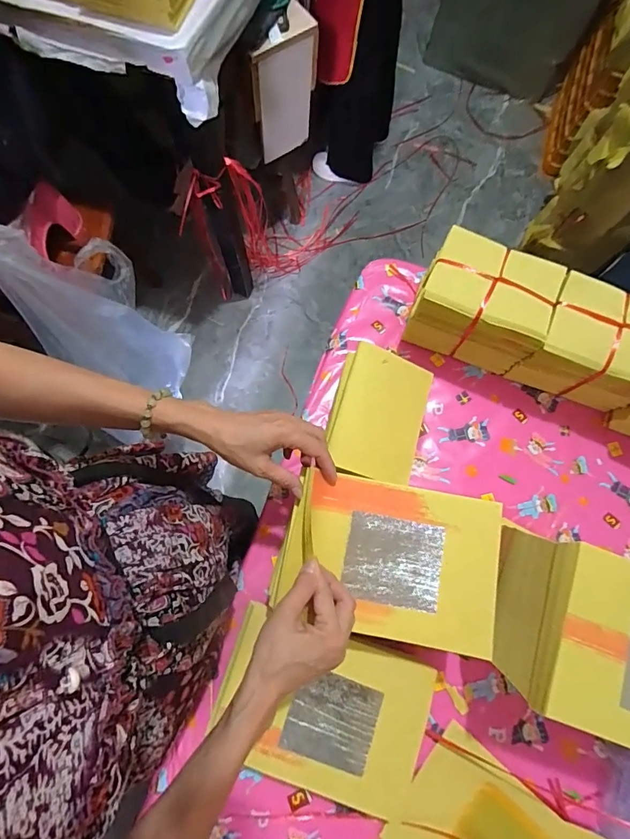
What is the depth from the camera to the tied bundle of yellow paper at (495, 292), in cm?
60.8
